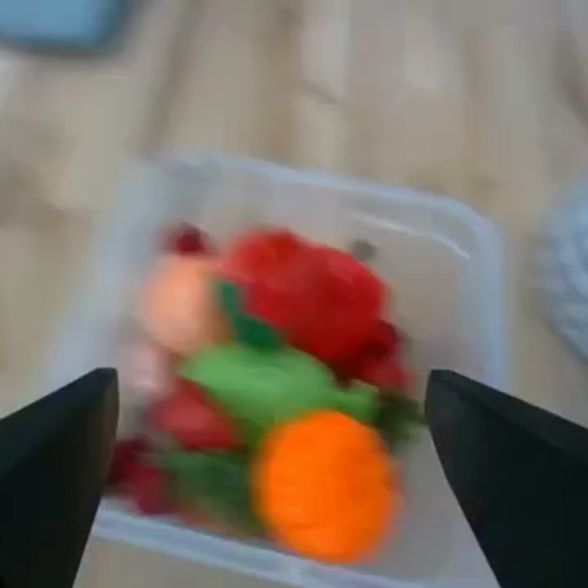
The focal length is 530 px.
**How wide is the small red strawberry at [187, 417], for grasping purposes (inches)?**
0.8 inches

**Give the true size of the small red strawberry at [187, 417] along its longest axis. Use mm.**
33 millimeters

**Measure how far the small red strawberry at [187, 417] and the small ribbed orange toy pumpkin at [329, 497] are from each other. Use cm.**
6.7 centimeters

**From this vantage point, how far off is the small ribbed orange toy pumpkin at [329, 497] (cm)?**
17.8 centimeters

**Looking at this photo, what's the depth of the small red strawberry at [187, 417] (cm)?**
21.7 centimeters

